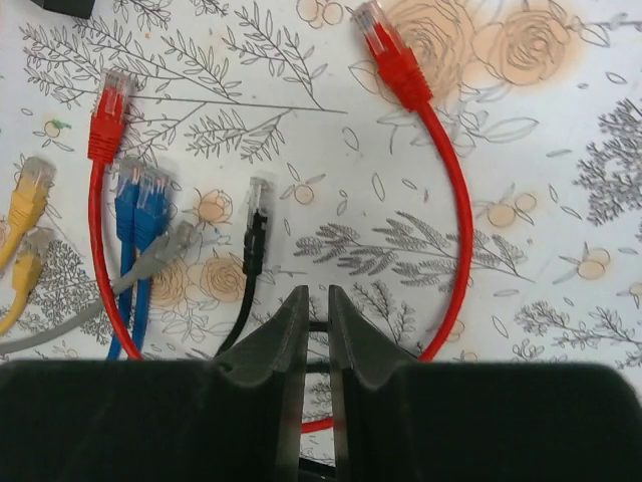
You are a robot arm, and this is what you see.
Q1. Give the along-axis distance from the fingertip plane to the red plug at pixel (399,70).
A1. 6.5cm.

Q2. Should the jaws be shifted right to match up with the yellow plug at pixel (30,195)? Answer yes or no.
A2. No.

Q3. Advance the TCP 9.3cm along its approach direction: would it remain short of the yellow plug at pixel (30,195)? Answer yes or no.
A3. No.

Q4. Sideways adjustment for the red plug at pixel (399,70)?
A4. 3.1cm right.

